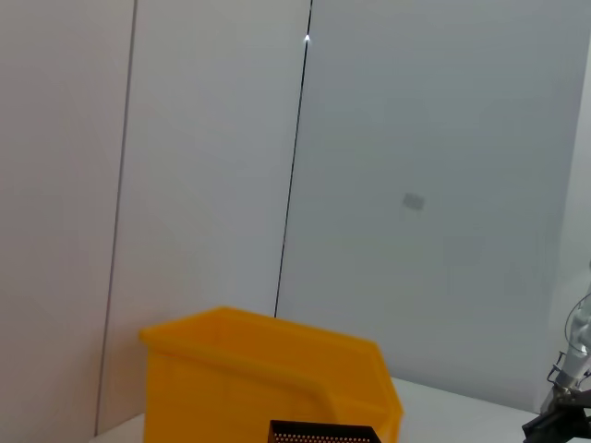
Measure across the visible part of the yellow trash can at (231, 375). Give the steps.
Actual size ~ 23.1 cm
Endpoints: (146, 375), (389, 375)
Size in pixels = 389 - 146 = 243 px
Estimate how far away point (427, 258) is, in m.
0.83
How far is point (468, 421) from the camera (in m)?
0.69
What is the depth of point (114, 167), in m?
0.52
